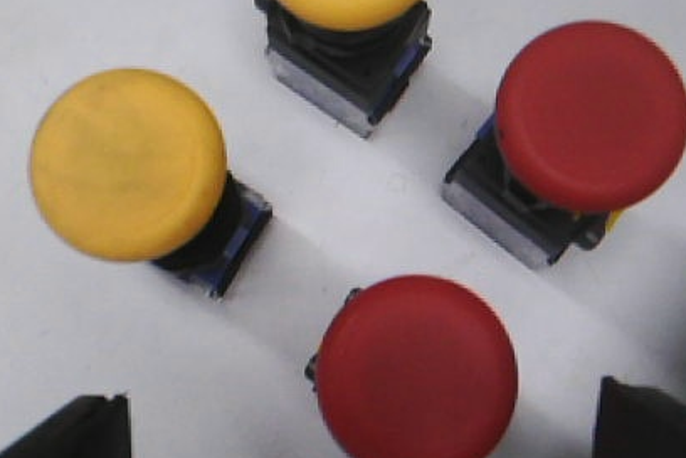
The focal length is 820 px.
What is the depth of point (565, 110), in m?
0.163
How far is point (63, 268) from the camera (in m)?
0.232
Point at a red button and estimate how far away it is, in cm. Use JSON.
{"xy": [417, 362], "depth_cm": 15.6}
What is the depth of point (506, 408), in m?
0.156
